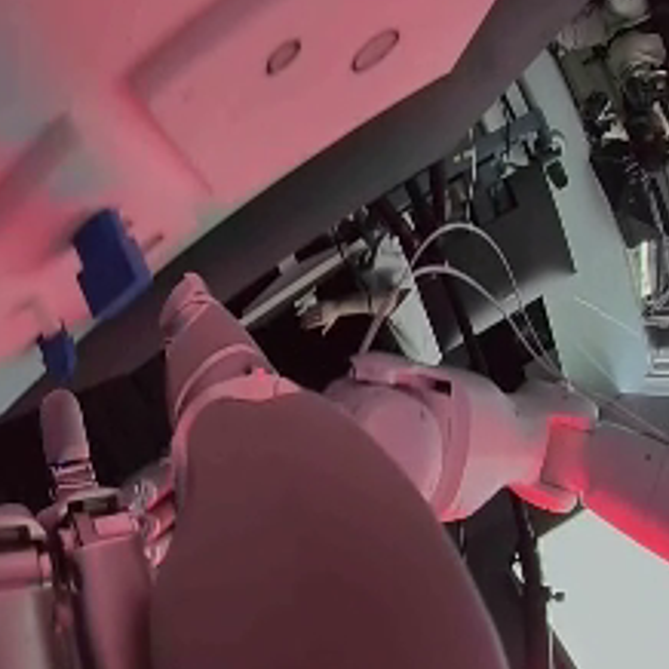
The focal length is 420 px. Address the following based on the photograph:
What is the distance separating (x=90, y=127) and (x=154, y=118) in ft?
0.060

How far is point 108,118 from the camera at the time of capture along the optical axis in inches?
3.85

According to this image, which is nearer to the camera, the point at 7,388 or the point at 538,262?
the point at 7,388

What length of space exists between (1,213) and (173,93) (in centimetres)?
5.3

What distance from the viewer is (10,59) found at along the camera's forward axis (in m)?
0.060

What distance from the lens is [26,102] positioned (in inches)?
2.83

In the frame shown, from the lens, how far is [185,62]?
0.096 m

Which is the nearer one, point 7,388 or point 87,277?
point 87,277

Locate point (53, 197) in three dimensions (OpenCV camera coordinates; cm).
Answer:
(-7.3, -3.5, 9.6)

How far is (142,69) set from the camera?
93 mm

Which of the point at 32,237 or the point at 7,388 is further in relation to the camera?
the point at 7,388

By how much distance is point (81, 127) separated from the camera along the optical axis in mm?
89

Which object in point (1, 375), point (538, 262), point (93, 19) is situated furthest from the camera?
point (538, 262)

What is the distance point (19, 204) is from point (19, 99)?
27 millimetres

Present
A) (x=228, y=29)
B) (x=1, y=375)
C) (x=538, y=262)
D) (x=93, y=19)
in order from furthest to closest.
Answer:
(x=538, y=262)
(x=1, y=375)
(x=228, y=29)
(x=93, y=19)

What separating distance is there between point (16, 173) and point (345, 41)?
0.349ft

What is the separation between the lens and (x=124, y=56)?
0.085 metres

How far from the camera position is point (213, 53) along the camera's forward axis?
98mm

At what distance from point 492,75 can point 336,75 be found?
0.264 metres

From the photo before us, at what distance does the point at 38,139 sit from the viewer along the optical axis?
8.4 centimetres

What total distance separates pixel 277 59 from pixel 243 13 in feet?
0.080

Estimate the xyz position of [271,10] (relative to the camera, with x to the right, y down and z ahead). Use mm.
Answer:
(-11, -67, 98)

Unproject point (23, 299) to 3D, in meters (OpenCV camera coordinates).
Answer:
(-0.128, -0.019, 0.143)
